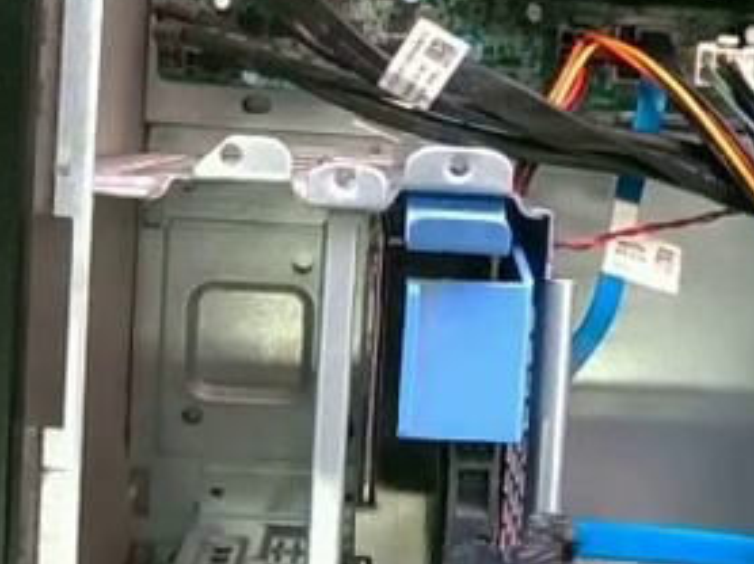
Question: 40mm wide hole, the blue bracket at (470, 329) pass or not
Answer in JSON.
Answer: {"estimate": true}

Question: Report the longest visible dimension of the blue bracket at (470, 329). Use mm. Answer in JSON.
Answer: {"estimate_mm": 39}

